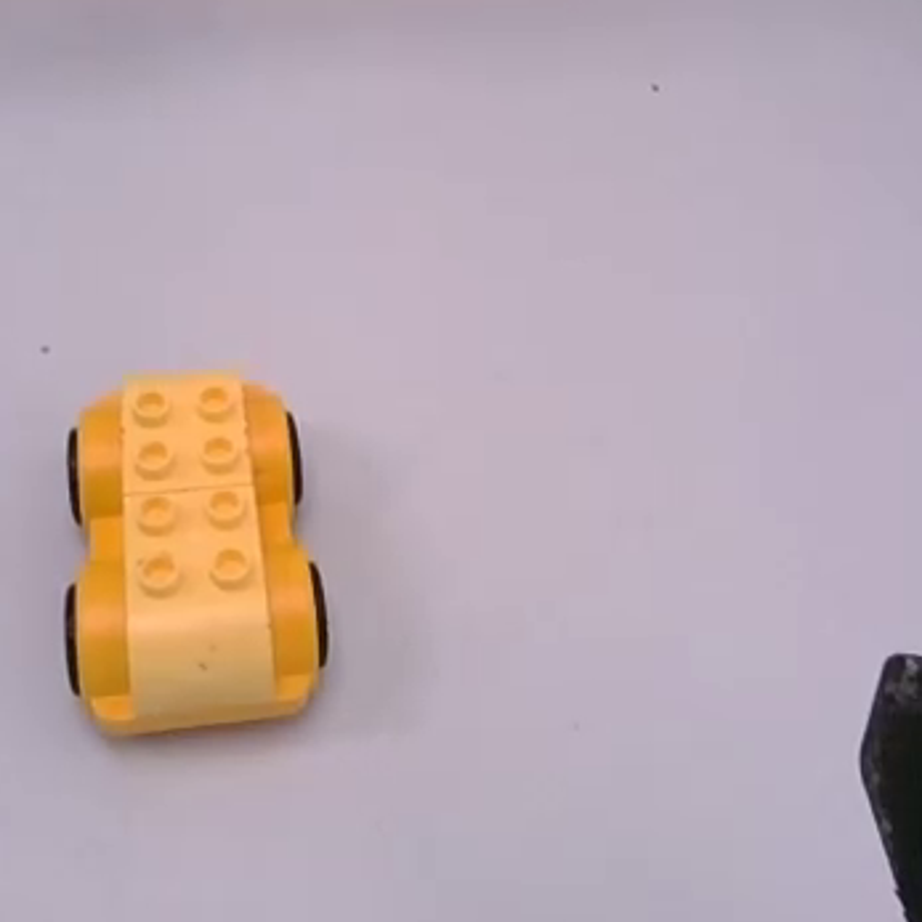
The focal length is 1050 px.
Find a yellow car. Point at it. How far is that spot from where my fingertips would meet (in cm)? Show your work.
Where the fingertips would meet: at (361, 721), depth ≈ 9.5 cm
Yellow car: at (195, 625), depth ≈ 23.1 cm
Forward = object depth - fingertip depth = 23.1 - 9.5 = 13.6 cm
Right of the fingertips ≈ -3.6 cm
Down from the fingertips ≈ 2.9 cm
Total distance = sqrt(forward^2 + right^2 + down^2) = sqrt(13.6^2 + (-3.6)^2 + 2.9^2) = 14.4 cm
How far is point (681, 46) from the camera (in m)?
0.480
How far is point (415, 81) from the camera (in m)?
0.442
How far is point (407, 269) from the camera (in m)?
0.366
